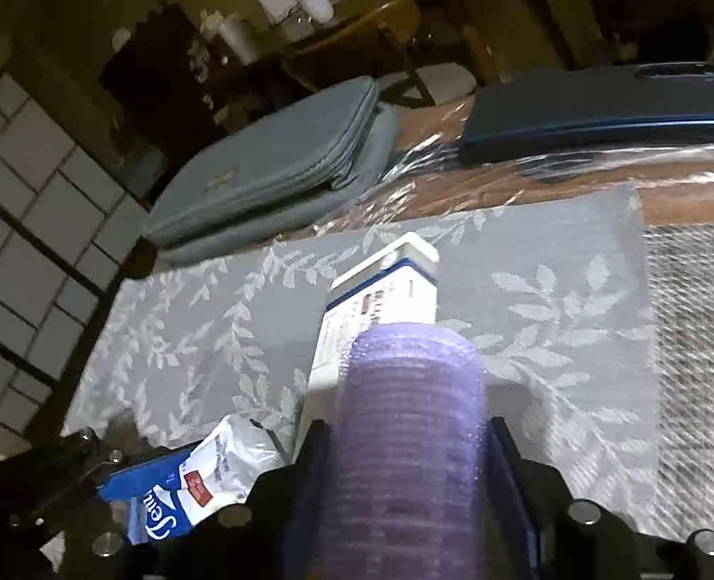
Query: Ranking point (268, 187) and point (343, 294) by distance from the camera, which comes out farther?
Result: Point (268, 187), by depth.
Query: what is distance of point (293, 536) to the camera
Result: It's about 7.4 cm away.
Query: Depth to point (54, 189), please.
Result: Maybe 236.4 cm.
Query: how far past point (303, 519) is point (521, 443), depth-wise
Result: About 4.2 cm.
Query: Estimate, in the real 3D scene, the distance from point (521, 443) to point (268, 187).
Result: The distance is about 19.5 cm.
